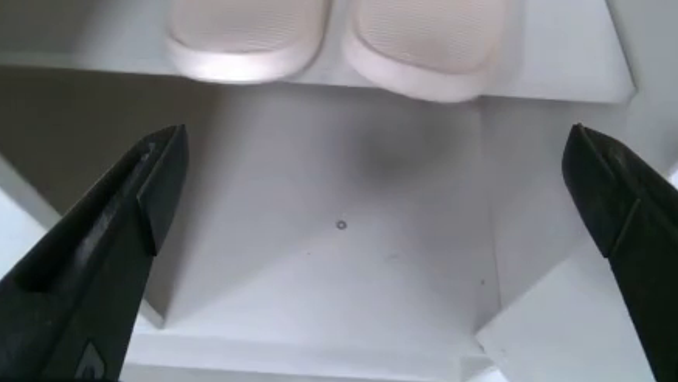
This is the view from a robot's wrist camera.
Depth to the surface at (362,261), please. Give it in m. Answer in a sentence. Seen from the camera, the surface at (362,261) lies at a depth of 0.381 meters.
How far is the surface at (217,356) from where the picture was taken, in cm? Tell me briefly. The surface at (217,356) sits 35.3 centimeters from the camera.
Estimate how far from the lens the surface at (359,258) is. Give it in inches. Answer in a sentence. The surface at (359,258) has a depth from the camera of 15.1 inches.
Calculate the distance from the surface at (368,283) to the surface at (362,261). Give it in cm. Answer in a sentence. A straight line from the surface at (368,283) to the surface at (362,261) would be 1.7 centimeters long.
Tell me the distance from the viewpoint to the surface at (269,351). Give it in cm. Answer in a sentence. Looking through the camera, the surface at (269,351) is about 35.3 centimeters away.
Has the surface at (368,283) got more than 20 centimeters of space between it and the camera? yes
